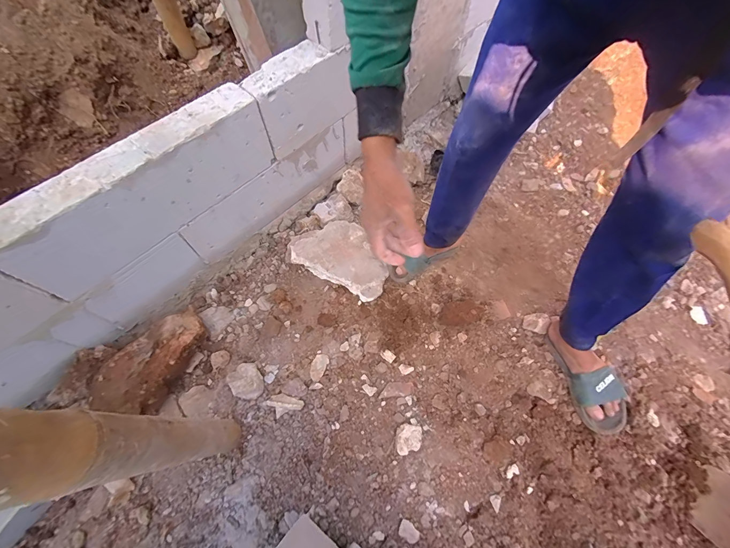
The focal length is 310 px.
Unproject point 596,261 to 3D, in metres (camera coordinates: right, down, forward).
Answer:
(0.465, -0.025, 0.627)

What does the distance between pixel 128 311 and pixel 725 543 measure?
143.0 centimetres

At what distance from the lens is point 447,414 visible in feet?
2.529

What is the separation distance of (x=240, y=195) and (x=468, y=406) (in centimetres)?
83.3

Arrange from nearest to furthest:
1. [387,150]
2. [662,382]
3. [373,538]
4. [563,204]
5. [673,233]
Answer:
1. [387,150]
2. [673,233]
3. [373,538]
4. [662,382]
5. [563,204]

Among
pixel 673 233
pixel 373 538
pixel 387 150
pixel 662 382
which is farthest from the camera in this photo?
pixel 662 382

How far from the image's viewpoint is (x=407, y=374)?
2.781 feet

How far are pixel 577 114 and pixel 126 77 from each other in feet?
5.932

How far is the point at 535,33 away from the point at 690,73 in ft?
0.635

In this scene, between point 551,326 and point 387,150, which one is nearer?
point 387,150

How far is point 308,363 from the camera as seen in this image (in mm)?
890

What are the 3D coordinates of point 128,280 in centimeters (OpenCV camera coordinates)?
(-58.9, 1.5, 77.8)

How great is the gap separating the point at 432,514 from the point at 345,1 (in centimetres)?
85.7

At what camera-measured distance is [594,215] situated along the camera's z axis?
3.989 feet

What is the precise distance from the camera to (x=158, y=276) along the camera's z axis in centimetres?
84.6

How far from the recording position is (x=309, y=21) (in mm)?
790

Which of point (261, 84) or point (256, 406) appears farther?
point (256, 406)

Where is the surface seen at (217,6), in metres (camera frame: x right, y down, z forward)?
(-0.553, -1.005, 1.172)

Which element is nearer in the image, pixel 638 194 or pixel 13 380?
pixel 638 194

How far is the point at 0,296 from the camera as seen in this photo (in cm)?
58.2

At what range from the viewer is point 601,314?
26.80 inches

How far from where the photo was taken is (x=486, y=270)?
1.012 m

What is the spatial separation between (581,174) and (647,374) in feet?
2.777
